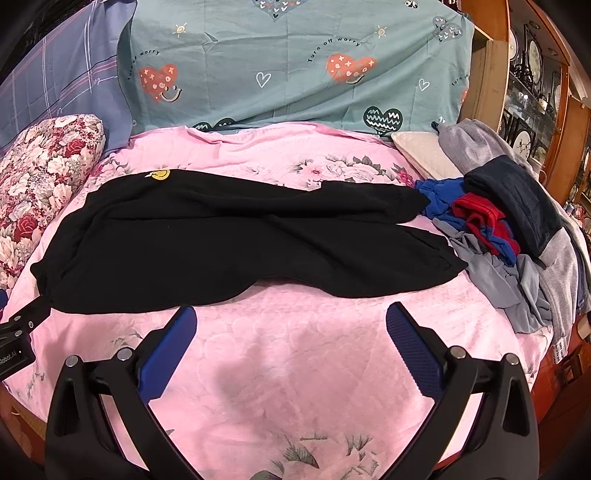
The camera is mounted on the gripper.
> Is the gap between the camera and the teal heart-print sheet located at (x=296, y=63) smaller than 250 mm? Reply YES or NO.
NO
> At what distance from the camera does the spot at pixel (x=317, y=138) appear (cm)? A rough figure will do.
~62 cm
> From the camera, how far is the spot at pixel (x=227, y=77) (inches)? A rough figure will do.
~21 in
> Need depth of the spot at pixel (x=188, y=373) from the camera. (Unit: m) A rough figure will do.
~0.18 m
